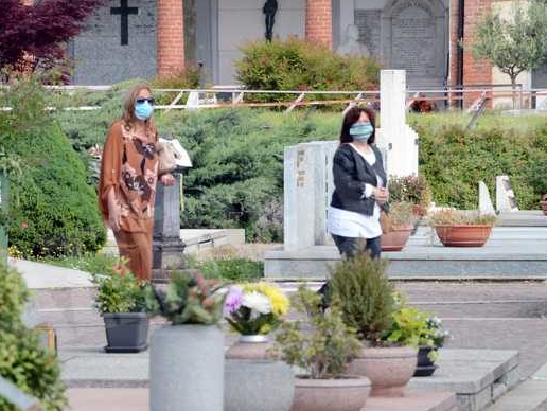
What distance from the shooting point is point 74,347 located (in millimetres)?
12442

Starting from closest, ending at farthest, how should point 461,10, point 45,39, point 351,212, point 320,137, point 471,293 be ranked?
1. point 351,212
2. point 471,293
3. point 320,137
4. point 45,39
5. point 461,10

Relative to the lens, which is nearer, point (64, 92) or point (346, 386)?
point (346, 386)

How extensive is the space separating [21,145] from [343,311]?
7787 millimetres

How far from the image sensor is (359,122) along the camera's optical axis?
12.7 meters

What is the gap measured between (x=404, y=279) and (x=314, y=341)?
11.0 metres

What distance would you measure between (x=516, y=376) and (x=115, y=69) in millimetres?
43771

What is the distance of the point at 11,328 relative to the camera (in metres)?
6.14

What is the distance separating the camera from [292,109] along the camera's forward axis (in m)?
36.0

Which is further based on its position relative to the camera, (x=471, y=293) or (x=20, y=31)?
(x=20, y=31)

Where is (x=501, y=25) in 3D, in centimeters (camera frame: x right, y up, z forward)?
(565, 445, 4416)

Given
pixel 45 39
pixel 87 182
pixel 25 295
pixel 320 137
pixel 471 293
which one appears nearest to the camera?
pixel 25 295

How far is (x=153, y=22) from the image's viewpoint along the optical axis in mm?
55027

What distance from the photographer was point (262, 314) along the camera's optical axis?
838 centimetres

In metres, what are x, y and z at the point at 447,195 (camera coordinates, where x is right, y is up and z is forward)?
(3.11, 0.18, 31.80)

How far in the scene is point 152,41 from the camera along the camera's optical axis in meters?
55.0

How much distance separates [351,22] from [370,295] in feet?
143

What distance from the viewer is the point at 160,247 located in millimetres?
18982

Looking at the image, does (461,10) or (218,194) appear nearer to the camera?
(218,194)

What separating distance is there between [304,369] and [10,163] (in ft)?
16.3

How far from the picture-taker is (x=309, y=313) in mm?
9099

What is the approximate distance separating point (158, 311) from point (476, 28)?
126 feet

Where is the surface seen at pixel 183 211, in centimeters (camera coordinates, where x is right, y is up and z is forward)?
(-136, -9, 2694)
